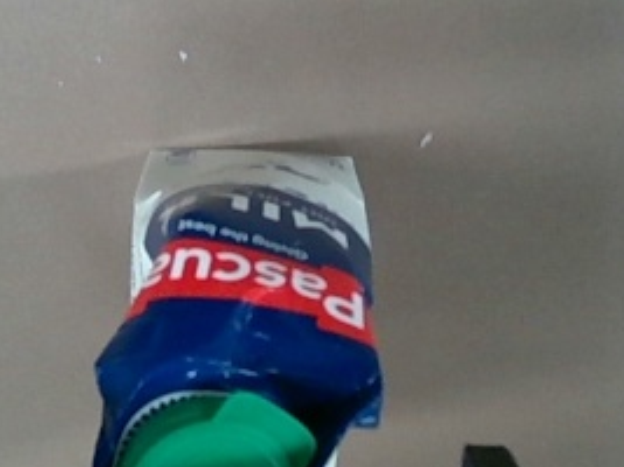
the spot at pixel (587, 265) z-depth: 36 cm
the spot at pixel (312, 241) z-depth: 19 cm
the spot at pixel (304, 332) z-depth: 16 cm
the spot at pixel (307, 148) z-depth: 33 cm
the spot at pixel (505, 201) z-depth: 35 cm
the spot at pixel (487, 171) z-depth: 34 cm
